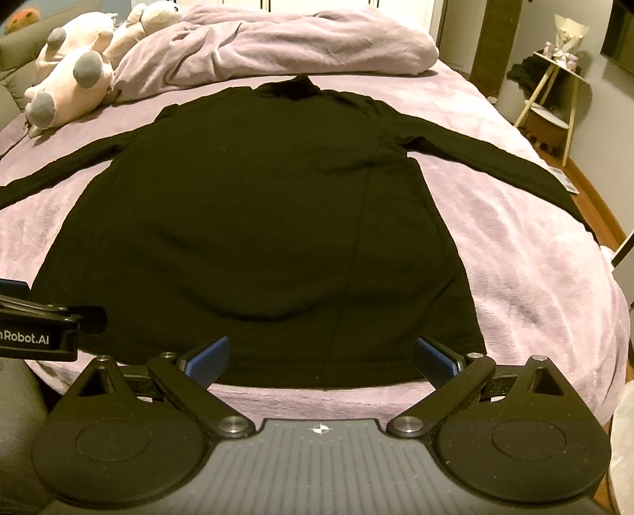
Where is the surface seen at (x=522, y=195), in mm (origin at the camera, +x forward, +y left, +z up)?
(320, -268, 98)

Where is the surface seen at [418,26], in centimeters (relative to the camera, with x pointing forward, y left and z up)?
(57.6, -26.6, 66.2)

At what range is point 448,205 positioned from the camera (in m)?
0.292

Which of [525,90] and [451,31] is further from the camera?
[451,31]

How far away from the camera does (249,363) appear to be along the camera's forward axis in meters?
0.207

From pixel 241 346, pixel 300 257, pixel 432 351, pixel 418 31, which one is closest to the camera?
pixel 432 351

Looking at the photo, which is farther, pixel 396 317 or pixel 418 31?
pixel 418 31

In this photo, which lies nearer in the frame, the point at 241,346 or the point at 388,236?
the point at 241,346

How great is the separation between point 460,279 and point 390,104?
0.412 metres

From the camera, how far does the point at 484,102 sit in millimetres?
603

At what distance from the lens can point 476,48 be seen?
2.565 meters

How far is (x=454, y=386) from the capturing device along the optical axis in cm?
6.9

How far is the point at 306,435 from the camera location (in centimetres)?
5.4

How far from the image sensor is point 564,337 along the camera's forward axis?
0.206m

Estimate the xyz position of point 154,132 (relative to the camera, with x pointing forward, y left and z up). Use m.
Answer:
(0.394, 0.274, 0.224)

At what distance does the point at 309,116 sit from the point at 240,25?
0.612 metres

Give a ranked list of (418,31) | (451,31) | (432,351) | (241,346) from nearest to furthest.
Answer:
(432,351), (241,346), (418,31), (451,31)

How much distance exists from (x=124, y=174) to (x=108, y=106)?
0.553 m

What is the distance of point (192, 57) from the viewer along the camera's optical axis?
57.0cm

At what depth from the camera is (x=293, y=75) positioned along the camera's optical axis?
631 millimetres

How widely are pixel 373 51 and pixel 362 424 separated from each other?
31.29 inches

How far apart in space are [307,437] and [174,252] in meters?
0.247

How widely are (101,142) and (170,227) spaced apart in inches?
14.10
